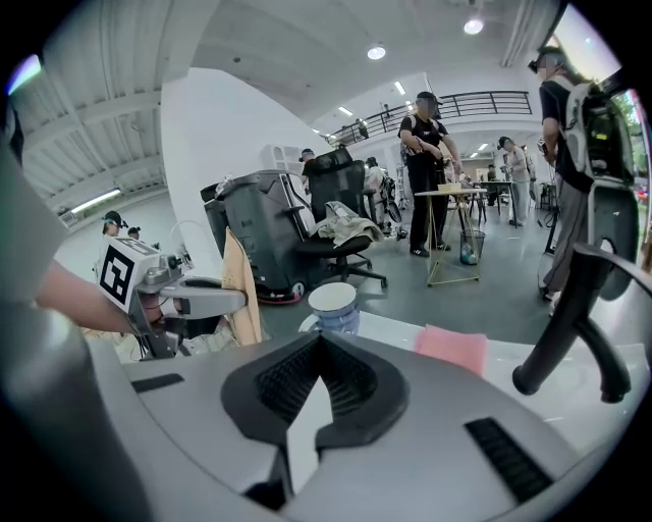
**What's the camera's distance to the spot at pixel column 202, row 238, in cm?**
Depth: 109.3 centimetres.

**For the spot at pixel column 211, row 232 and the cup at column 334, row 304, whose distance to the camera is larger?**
The spot at pixel column 211, row 232 is further away.

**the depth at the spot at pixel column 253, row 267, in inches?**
Somewhere near 46.8 inches.

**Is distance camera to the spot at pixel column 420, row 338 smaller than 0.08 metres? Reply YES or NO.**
NO.

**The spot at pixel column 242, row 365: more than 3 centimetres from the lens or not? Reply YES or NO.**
YES.

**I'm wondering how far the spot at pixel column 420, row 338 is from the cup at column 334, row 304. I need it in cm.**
Approximately 15.0 centimetres.

